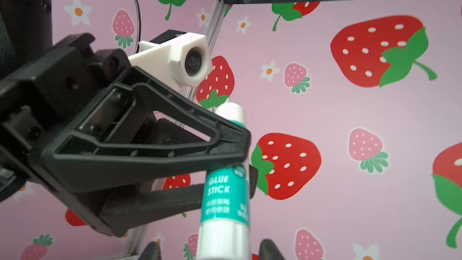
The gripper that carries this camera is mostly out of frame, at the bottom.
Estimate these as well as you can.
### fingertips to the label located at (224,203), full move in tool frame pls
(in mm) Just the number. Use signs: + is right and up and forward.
[+6, +24, +3]

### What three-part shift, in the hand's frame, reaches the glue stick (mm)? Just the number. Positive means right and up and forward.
[+5, +22, -6]

